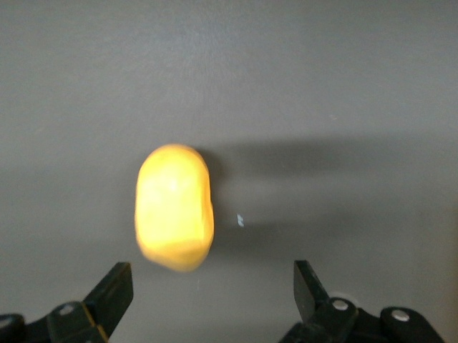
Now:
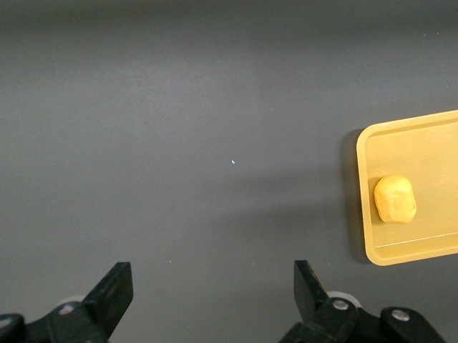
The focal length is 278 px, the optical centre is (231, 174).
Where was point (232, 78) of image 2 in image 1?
[250, 39]
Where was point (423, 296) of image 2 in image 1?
out of view
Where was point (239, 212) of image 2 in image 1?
[245, 313]
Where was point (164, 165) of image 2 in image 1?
[100, 216]
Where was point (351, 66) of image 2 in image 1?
out of view
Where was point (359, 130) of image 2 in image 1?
out of view
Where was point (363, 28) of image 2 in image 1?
out of view
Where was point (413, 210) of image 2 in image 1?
out of view
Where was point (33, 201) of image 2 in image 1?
out of view
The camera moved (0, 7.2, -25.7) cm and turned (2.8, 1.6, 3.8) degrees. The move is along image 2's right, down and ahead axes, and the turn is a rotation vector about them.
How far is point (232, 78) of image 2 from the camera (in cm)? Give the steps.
Same point in image 1: (250, 39)
Lens distortion: small
Corrected for the turn = (250, 39) rotated by (-2.8, -1.6, -3.8) degrees = (234, 55)
Shift in y = 55 - 78 = -23 px
Pixels from centre = 55 - 174 = -119 px
Depth = (focal length × move down - pixels from centre × move ahead) / shift = (278 × 7.2 - (-119) × (-25.7)) / (-23) = (2001.6 - 3058.3) / (-23) = -1056.7 / (-23) = 45.9 cm
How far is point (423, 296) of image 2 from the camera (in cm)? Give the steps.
Same point in image 1: out of view, so can't triangulate
Depth ≈ 54.9 cm
